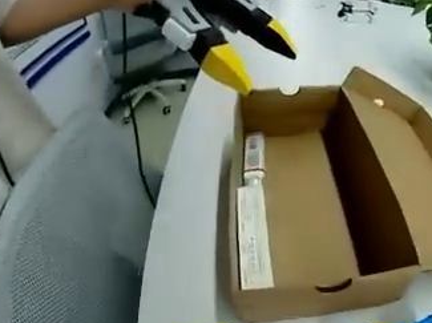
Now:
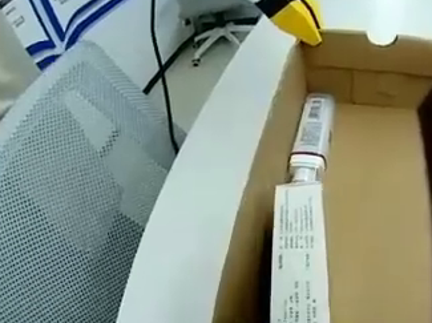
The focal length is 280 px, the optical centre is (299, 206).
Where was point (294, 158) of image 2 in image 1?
[245, 174]
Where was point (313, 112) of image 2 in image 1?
[251, 145]
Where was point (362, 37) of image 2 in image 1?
[276, 92]
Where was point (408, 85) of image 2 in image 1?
[313, 117]
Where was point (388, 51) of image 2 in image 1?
[295, 98]
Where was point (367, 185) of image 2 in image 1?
[294, 185]
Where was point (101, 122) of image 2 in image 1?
[106, 165]
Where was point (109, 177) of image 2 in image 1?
[115, 205]
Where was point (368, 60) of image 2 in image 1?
[283, 105]
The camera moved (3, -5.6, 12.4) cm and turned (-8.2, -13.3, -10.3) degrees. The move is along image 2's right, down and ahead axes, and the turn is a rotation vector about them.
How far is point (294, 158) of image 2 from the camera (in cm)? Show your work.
Match in image 1: (245, 174)
Lens distortion: small
Without the rotation = (245, 174) rotated by (8.2, 13.3, 10.3) degrees = (320, 130)
Parallax in y = 130 − 158 = -28 px
Pixels from centre = 130 − 206 = -76 px
Depth = (focal length × move down − pixels from centre × move ahead) / parallax = (280 × (-5.6) − (-76) × 12.4) / (-28) = (-1568 − (-942.4)) / (-28) = -625.6 / (-28) = 22.3 cm
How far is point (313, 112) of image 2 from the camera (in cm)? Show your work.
Match in image 1: (251, 145)
Lens distortion: small
Without the rotation = (251, 145) rotated by (8.2, 13.3, 10.3) degrees = (331, 100)
Parallax in x = 331 − 313 = 18 px
Pixels from centre = 331 − 299 = 32 px
Depth = (focal length × move right − pixels from centre × move ahead) / parallax = (280 × 3 − 32 × 12.4) / 18 = (840 − 396.8) / 18 = 443.2 / 18 = 24.6 cm
